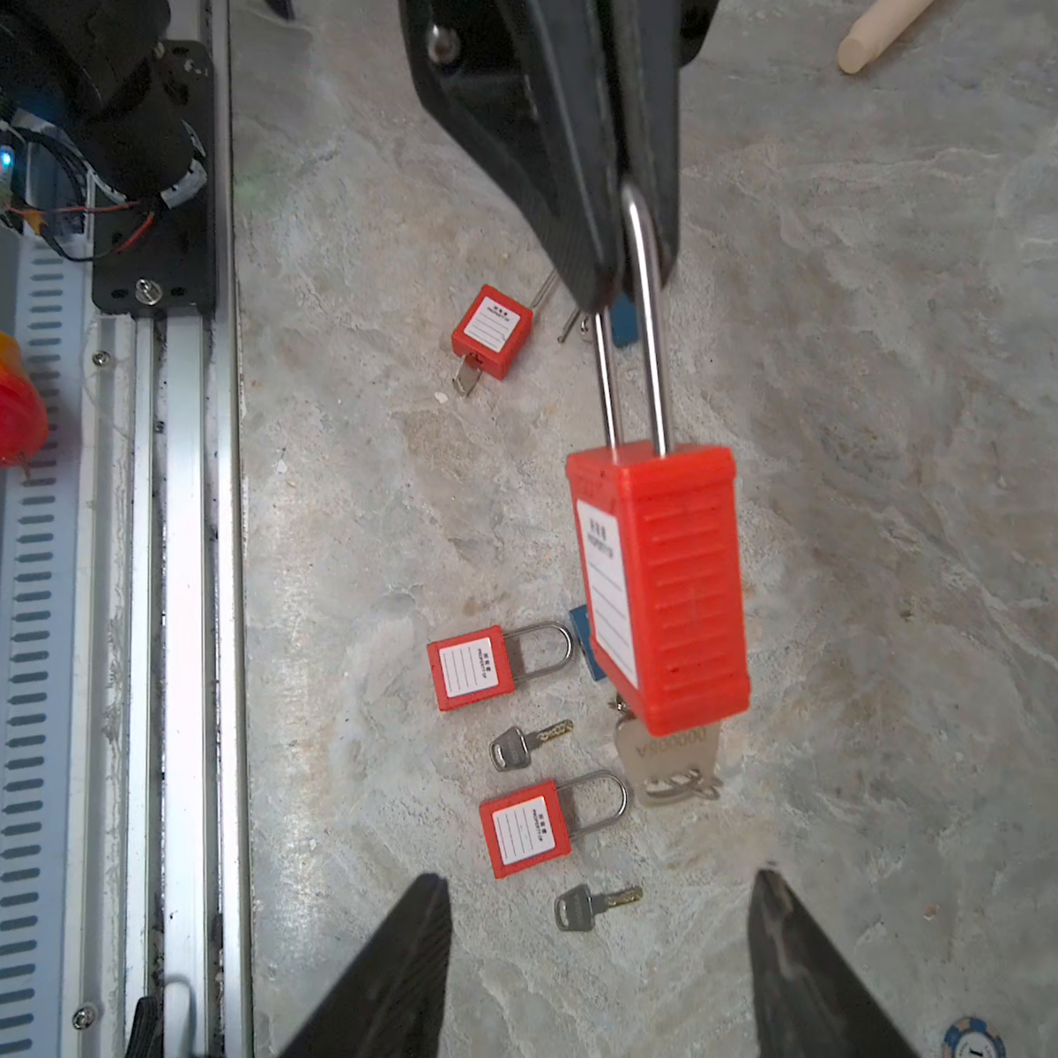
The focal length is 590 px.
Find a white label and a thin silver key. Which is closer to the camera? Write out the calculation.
White label: at (604, 556), depth ≈ 10.6 cm
Thin silver key: at (580, 905), depth ≈ 35.2 cm
Comparison: 10.6 < 35.2
Closer to the camera: white label
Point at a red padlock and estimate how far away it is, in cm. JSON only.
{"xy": [474, 674], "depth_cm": 35.2}
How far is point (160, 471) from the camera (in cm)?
37.8
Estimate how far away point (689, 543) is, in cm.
9.6
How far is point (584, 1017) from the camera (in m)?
0.34
